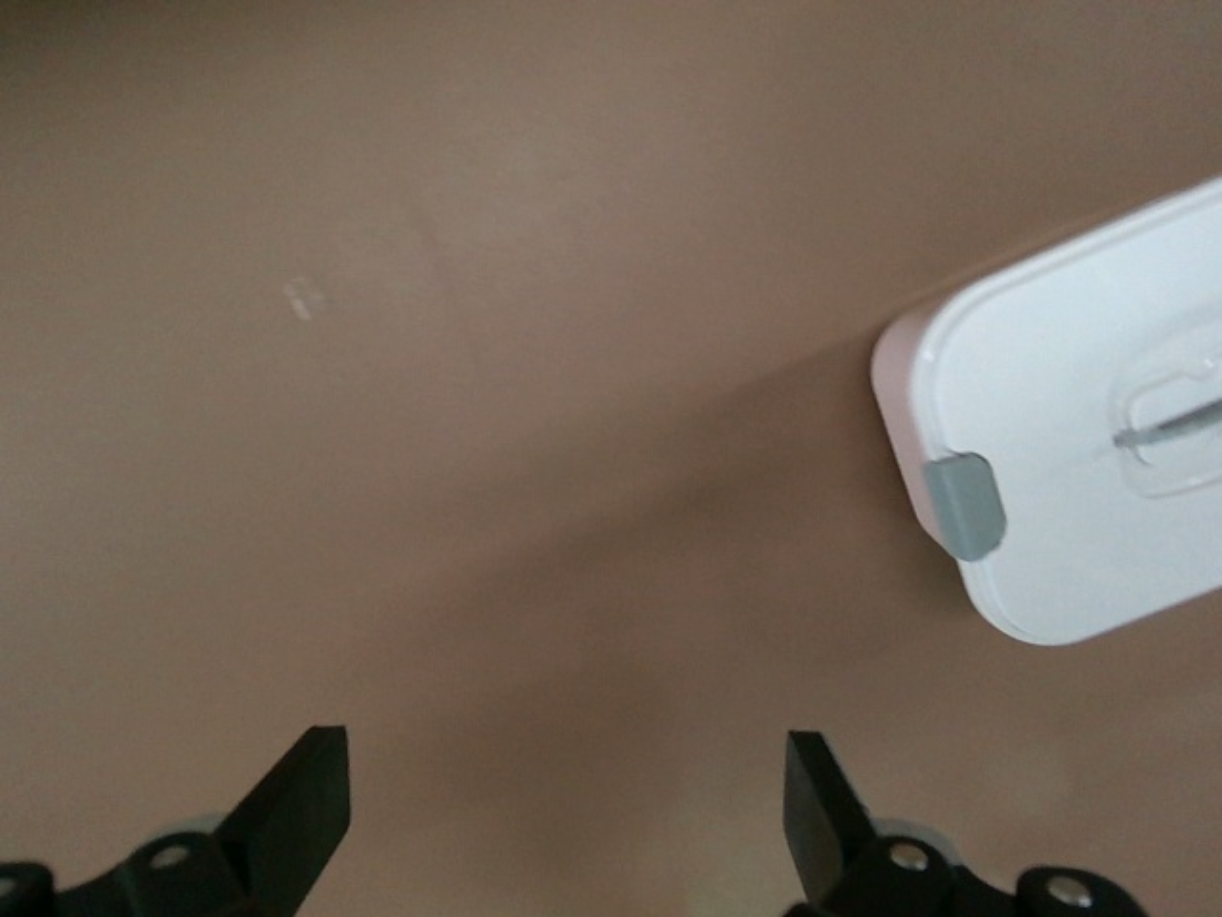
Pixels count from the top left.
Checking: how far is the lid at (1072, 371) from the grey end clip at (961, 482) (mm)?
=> Looks like 90 millimetres.
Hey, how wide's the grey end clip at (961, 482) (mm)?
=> My estimate is 37 millimetres.
